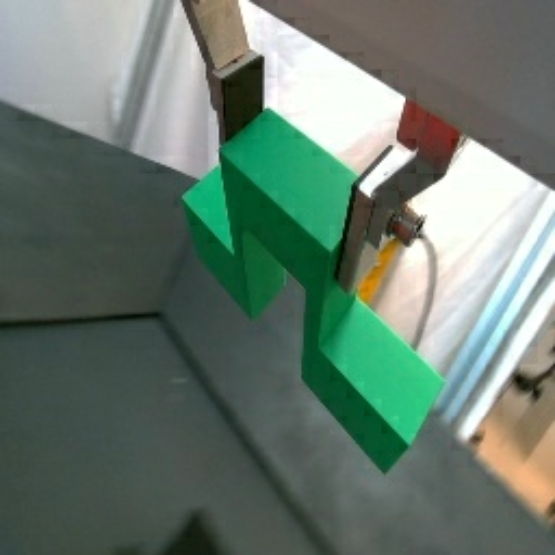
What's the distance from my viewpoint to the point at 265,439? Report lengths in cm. The camera is 47.7 cm from the point at 265,439.
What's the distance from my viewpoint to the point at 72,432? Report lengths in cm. The camera is 35.0 cm from the point at 72,432.
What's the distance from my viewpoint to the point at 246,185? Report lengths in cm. The camera is 13.3 cm from the point at 246,185.
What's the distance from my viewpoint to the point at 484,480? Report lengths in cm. The camera is 43.2 cm from the point at 484,480.
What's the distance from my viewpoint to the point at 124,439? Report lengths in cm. The camera is 37.9 cm from the point at 124,439.
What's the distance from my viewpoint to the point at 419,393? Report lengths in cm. The camera is 14.3 cm from the point at 419,393.
